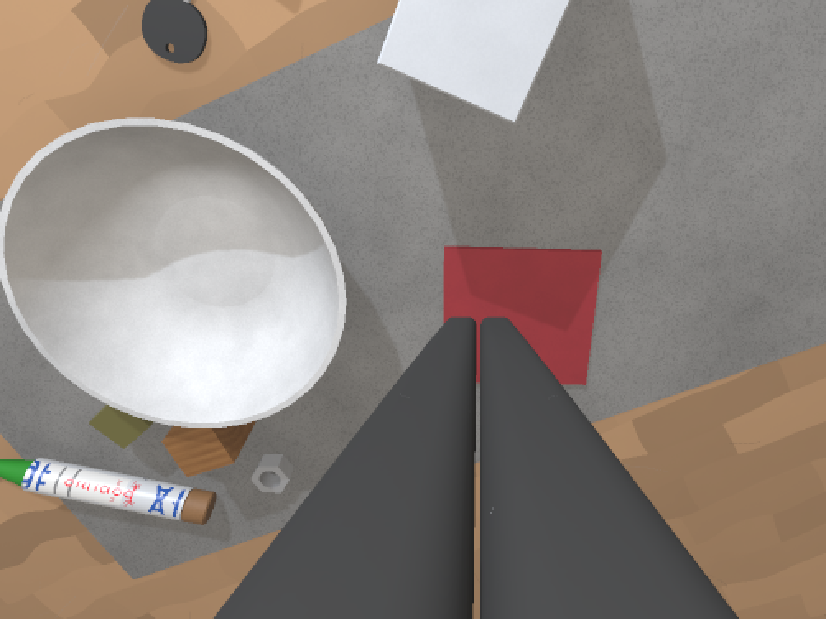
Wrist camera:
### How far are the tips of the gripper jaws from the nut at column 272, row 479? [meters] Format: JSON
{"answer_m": 0.288}

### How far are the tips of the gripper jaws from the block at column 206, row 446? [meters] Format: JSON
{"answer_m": 0.243}

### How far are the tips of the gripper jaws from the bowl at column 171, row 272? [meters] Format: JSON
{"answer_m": 0.239}

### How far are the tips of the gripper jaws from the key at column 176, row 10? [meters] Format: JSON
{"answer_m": 0.223}

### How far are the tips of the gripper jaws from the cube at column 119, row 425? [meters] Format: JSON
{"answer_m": 0.281}

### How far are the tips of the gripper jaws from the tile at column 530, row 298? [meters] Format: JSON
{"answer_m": 0.194}

